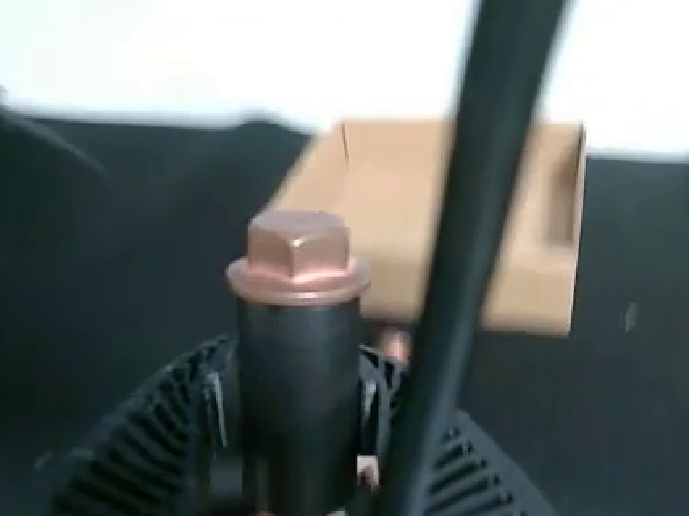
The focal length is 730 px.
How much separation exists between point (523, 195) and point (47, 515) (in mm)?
399

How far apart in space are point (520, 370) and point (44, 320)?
263 mm

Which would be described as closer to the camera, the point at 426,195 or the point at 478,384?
the point at 478,384

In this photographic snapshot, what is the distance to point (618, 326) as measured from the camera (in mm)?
349

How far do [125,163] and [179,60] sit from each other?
0.091 meters

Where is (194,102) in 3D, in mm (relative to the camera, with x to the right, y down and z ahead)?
(-120, -125, 582)

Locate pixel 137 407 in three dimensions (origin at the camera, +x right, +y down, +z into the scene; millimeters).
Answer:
(-29, 21, 104)

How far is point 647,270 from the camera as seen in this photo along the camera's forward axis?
14.99 inches

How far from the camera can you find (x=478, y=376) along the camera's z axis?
33.5 cm

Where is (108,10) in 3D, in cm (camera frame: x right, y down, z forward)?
(-18.1, -19.1, 55.9)

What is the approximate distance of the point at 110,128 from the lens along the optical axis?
2.019ft

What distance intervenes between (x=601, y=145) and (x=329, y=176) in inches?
7.13

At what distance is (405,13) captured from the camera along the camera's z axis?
47.8cm

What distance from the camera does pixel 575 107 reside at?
18.70 inches

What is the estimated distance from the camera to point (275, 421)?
0.107 metres

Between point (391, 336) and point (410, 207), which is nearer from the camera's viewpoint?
point (391, 336)

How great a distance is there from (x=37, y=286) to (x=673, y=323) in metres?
0.353

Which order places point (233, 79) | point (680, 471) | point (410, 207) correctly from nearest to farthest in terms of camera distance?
point (680, 471), point (410, 207), point (233, 79)

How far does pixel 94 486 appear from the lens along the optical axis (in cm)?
9.0

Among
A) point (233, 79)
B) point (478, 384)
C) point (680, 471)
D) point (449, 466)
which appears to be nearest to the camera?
point (449, 466)

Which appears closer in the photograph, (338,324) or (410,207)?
(338,324)

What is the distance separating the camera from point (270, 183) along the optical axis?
0.505 metres

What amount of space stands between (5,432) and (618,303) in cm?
30.3
